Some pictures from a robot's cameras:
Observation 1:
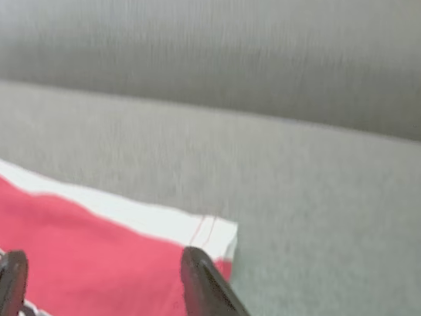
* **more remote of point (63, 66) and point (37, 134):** point (63, 66)
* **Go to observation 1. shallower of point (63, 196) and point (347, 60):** point (63, 196)
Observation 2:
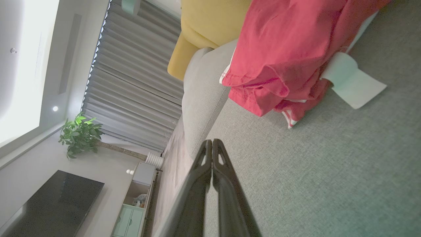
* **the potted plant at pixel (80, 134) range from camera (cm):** 285.2
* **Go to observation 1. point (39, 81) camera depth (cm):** 39.6
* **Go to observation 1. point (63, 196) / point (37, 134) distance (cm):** 6.1
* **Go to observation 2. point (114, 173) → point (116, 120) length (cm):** 136.7
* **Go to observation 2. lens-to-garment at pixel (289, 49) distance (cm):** 13.5
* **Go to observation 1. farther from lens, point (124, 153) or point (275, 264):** point (124, 153)
